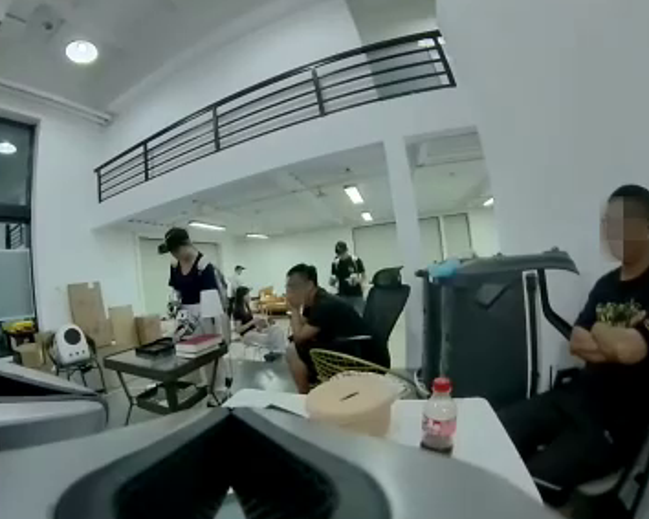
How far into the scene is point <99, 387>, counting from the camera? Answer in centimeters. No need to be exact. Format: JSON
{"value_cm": 212}

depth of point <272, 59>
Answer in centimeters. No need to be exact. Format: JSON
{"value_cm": 348}

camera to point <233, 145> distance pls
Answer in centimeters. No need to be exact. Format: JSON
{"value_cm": 340}

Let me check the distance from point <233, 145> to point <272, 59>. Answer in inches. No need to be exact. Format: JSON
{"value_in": 56}

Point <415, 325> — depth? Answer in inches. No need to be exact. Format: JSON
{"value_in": 113}

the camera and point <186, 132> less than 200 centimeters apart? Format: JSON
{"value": false}

